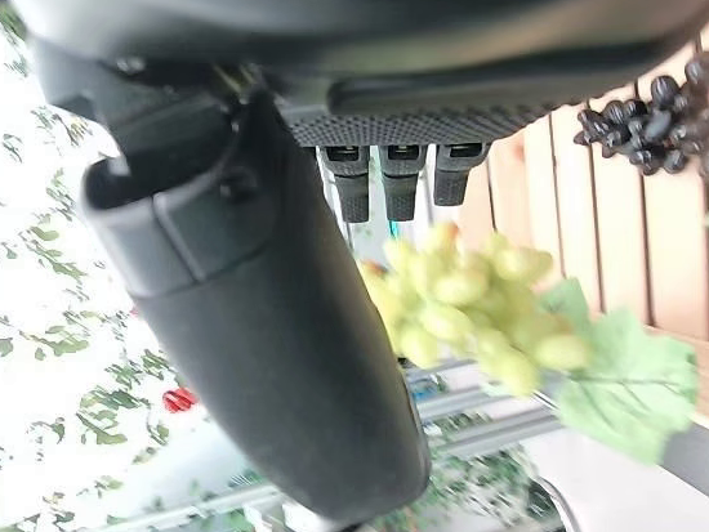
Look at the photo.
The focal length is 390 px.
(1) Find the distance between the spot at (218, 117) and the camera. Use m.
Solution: 0.064
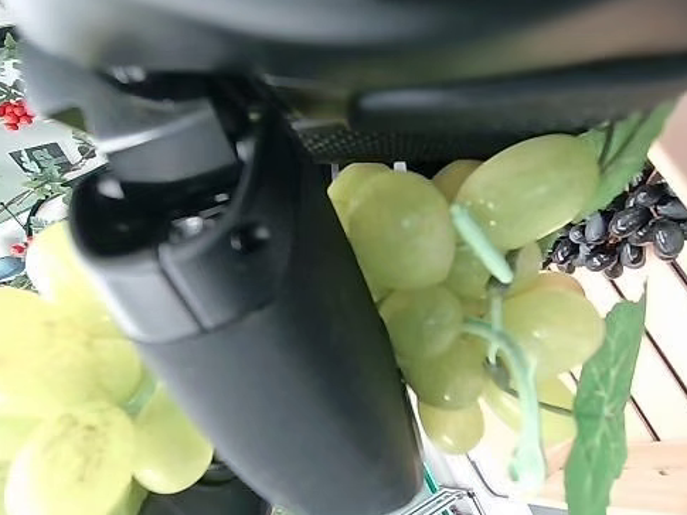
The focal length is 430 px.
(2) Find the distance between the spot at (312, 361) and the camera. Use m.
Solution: 0.073
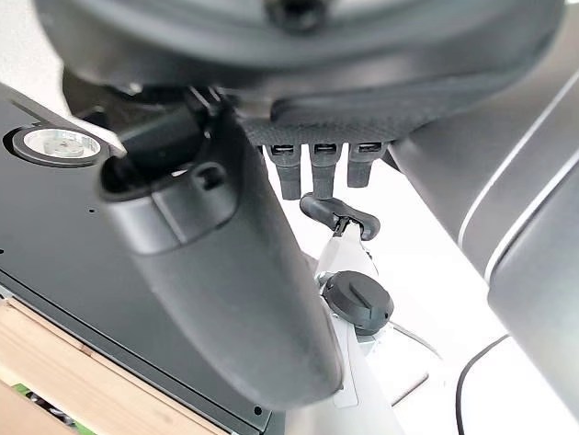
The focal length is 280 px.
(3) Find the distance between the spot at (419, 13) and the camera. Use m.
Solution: 0.045
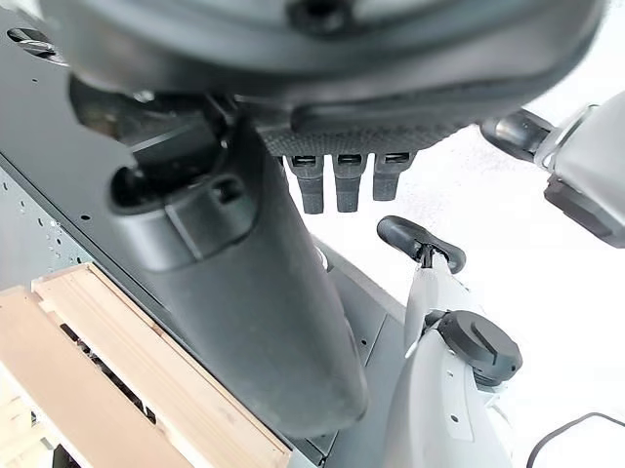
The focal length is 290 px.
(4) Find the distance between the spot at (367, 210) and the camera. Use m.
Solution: 0.671
